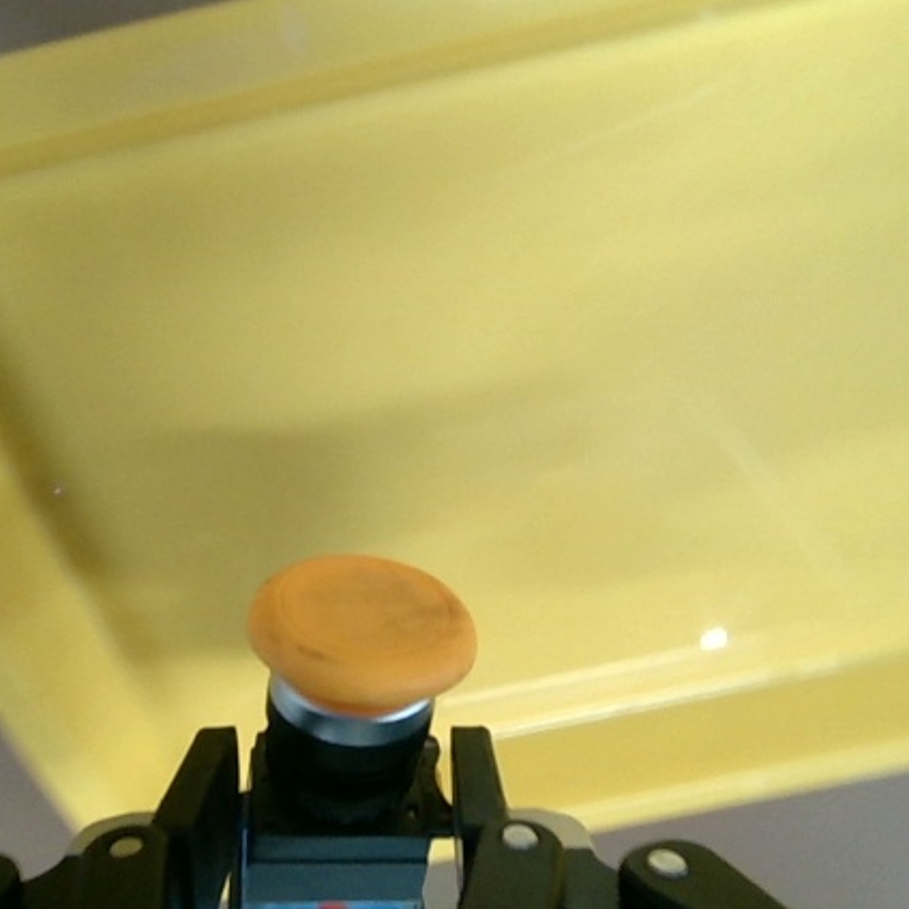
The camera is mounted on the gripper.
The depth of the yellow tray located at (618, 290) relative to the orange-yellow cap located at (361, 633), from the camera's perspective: farther.
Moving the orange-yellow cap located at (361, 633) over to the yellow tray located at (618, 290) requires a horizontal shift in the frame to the right.
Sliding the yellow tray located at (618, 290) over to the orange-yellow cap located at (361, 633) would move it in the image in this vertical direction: down.
